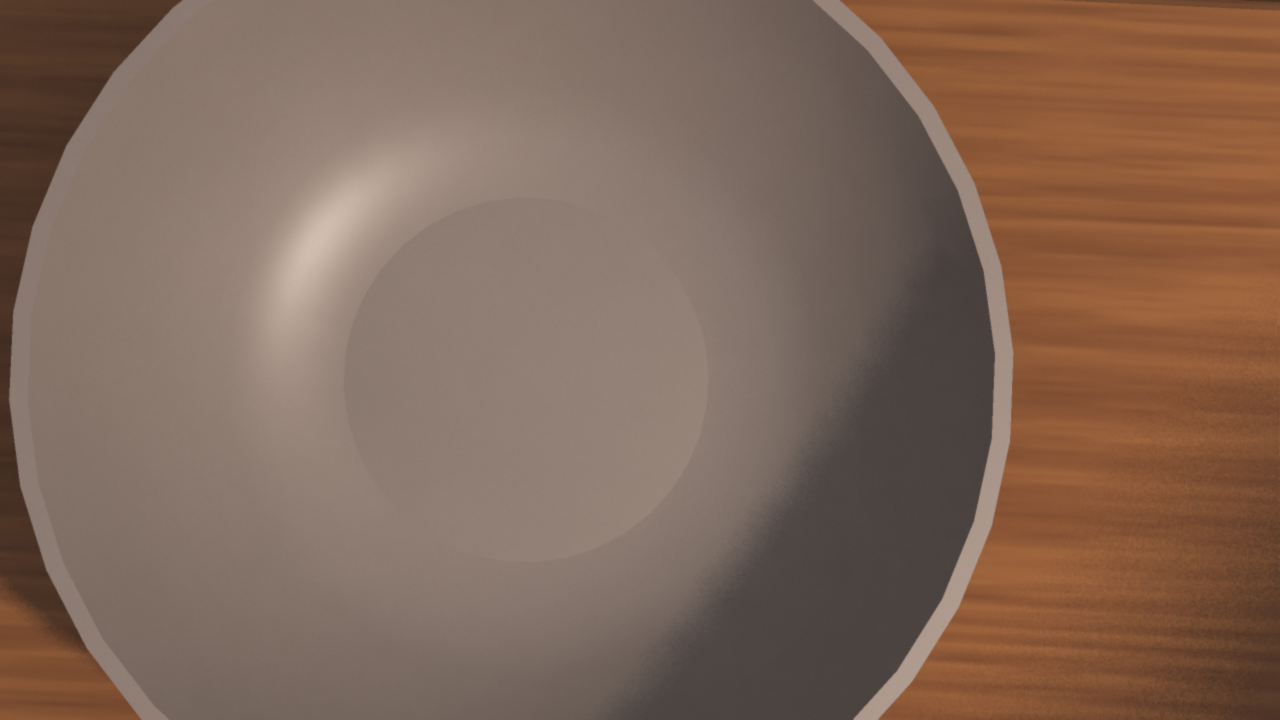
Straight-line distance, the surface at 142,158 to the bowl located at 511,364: 7.8 cm.
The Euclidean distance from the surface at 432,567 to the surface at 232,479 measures 4.0 cm.
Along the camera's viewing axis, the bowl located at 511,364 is 39.4 cm out.
